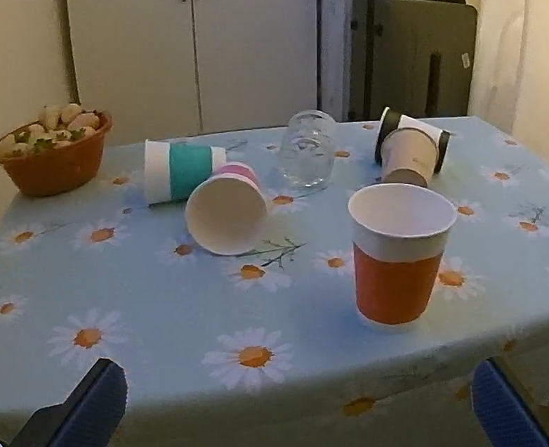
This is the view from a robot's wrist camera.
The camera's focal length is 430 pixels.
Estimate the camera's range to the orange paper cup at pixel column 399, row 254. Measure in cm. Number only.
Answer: 25.7
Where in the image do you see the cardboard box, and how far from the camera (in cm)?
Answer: not in this picture
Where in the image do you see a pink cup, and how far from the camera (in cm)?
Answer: column 228, row 209, 38.1cm
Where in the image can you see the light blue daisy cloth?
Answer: column 160, row 307
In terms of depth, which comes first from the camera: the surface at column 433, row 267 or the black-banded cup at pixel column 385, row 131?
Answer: surface at column 433, row 267
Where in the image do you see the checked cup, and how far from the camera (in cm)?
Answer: not in the image
